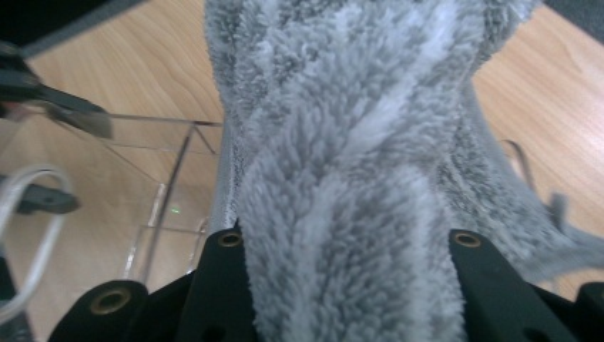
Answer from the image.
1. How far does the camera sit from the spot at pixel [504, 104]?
~30.7 centimeters
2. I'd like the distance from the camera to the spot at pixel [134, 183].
~29.3 centimeters
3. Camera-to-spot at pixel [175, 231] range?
~27.5 centimeters
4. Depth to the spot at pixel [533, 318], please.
~5.6 centimeters
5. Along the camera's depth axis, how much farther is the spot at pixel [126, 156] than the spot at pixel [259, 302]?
~24.3 centimeters
